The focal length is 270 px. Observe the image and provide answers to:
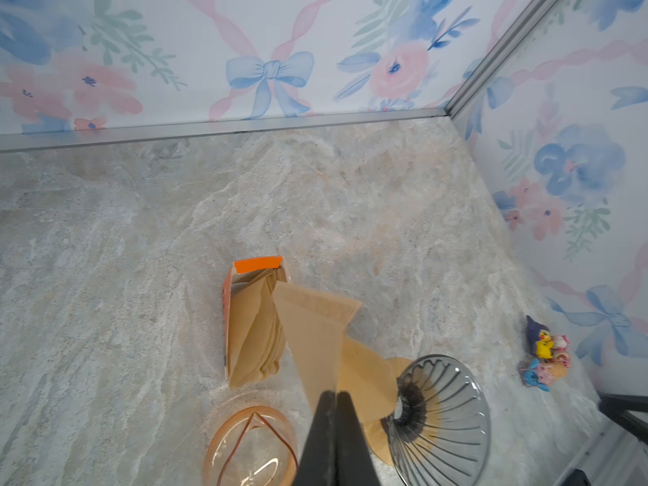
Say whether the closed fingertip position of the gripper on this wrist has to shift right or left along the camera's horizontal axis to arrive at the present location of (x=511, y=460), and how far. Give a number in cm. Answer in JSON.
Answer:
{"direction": "right", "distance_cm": 30.4}

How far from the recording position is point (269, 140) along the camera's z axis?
496 mm

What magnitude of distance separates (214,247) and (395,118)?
482mm

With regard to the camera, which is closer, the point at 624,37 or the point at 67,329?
the point at 67,329

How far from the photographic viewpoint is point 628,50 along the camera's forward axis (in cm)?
43.8

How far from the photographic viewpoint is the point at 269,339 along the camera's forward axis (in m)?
0.317

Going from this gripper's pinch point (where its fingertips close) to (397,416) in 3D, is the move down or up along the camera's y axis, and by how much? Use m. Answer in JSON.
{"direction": "down", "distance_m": 0.134}

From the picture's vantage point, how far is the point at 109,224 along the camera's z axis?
37.3 cm

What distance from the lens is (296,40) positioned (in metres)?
0.425

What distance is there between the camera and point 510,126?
0.626 metres

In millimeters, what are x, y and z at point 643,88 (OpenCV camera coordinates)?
(536, -242, 431)

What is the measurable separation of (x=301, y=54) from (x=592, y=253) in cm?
67.2

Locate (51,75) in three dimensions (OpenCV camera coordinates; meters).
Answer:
(-0.328, -0.189, 0.351)

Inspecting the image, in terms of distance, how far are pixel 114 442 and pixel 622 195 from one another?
33.35 inches

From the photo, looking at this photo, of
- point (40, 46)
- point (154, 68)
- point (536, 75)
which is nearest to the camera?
point (40, 46)

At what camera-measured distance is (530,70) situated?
568mm

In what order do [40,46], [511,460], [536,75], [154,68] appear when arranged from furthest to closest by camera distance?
[536,75] > [511,460] > [154,68] > [40,46]

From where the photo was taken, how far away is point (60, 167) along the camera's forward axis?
38.0cm

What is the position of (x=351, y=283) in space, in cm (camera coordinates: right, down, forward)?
(4.7, 6.4, 44.7)

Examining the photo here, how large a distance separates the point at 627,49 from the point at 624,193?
227mm

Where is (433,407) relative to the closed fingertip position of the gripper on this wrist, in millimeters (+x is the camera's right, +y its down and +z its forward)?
(116, 117, 197)

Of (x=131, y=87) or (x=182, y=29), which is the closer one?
(x=182, y=29)

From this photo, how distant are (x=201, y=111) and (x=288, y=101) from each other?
0.503ft

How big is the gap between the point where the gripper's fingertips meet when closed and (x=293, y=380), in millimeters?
306

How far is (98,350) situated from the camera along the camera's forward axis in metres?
0.323

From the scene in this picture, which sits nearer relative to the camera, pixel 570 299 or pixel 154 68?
pixel 154 68

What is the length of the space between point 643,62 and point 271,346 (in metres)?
0.716
